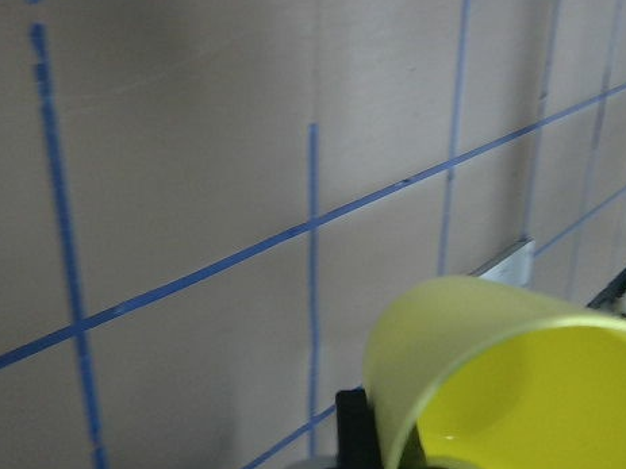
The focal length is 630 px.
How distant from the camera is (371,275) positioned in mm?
681

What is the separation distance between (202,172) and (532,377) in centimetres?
35.1

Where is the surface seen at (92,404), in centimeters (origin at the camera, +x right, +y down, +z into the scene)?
(-16.8, 13.0, 48.7)

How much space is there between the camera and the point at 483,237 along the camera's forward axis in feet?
2.72

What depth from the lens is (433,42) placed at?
637mm

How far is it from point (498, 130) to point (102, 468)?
57.3 cm

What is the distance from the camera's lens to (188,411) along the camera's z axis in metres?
0.56

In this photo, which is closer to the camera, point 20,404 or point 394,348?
point 394,348

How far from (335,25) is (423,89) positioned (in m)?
0.15

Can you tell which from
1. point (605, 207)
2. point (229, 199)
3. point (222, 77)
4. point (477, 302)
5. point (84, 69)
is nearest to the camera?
point (477, 302)

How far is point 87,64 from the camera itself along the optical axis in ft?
1.33

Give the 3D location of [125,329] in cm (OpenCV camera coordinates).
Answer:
(-14.4, 7.2, 48.7)

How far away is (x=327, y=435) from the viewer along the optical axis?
0.71 m

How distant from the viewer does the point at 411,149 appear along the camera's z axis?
66.5 cm

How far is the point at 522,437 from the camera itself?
0.19 meters

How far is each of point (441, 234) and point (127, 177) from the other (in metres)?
0.42

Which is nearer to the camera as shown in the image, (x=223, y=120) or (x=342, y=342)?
(x=223, y=120)

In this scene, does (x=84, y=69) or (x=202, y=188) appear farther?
(x=202, y=188)

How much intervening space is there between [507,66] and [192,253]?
46.3 centimetres

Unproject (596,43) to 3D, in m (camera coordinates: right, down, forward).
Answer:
(0.411, -0.276, 0.888)

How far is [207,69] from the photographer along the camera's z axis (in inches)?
18.41

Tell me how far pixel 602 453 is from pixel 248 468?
1.686 ft

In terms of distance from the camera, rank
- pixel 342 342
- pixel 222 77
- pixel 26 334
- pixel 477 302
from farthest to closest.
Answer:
pixel 342 342
pixel 222 77
pixel 26 334
pixel 477 302
